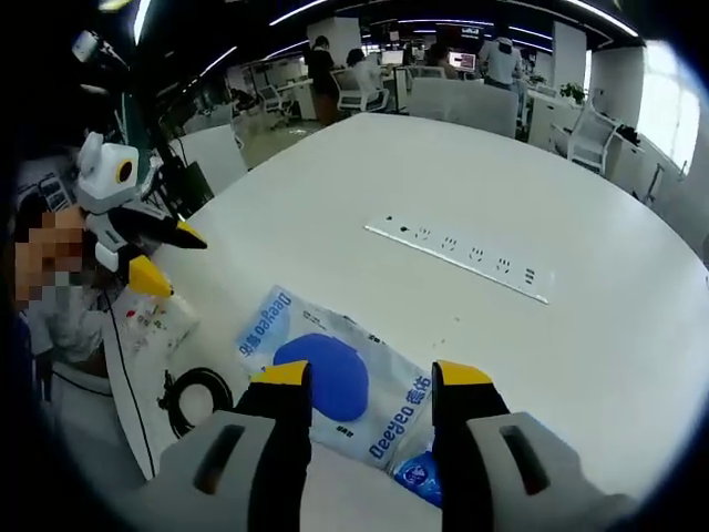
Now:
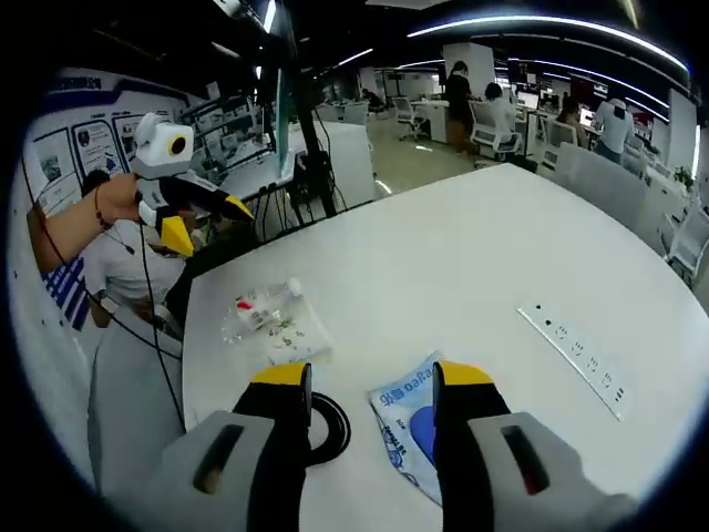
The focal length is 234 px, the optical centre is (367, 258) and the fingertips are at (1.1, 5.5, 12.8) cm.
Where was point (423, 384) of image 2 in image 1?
[274, 323]
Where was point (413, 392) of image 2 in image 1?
[268, 336]
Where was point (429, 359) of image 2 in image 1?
[270, 297]
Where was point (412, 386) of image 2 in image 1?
[263, 328]
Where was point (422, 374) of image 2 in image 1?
[267, 312]
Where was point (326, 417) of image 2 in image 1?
[207, 386]
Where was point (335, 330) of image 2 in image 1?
[199, 304]
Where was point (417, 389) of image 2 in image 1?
[269, 331]
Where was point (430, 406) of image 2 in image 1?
[286, 343]
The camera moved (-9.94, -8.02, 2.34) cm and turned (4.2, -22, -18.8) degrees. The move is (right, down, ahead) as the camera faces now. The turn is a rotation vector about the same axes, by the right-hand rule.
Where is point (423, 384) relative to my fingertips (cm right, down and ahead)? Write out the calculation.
In image 1: (274, 323)
Lens distortion: too large to triangulate
Depth by eye ~ 24.5 cm
Right of the camera ~ 6.8 cm
Down from the camera ~ 15.1 cm
Offset = (right, down, depth) - fingertips = (6.8, 15.1, 24.5) - (1.1, 5.5, 12.8) = (5.7, 9.6, 11.7) cm
Would closing now pinch that exact spot? no
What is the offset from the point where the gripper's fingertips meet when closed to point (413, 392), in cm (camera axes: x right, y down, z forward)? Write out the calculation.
In image 1: (268, 336)
Lens distortion: too large to triangulate
Depth by eye ~ 24.0 cm
Right of the camera ~ 5.5 cm
Down from the camera ~ 16.0 cm
Offset = (right, down, depth) - fingertips = (5.5, 16.0, 24.0) - (1.1, 5.5, 12.8) = (4.4, 10.5, 11.2) cm
Would closing now pinch that exact spot? no
